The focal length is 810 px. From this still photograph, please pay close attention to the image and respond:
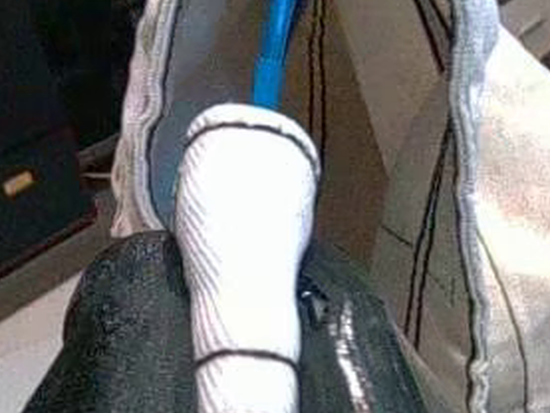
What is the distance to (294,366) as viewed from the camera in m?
0.070

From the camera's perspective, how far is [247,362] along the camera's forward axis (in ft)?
0.222

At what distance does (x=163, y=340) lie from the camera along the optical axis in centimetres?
6.9

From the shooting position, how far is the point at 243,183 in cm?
7.7

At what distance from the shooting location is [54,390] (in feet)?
0.216

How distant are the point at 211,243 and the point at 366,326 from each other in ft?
0.051

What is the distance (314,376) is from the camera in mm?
69

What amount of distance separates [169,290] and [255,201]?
1.2 cm

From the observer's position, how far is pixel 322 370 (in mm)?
69

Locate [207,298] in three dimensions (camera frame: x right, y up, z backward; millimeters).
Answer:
(-6, -8, -71)

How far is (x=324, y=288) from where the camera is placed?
0.249 feet

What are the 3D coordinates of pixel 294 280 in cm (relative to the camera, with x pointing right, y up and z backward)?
(0.2, -0.7, -7.6)

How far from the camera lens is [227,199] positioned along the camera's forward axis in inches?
3.01

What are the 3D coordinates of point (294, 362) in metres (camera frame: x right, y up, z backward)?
(0.002, -0.013, -0.070)
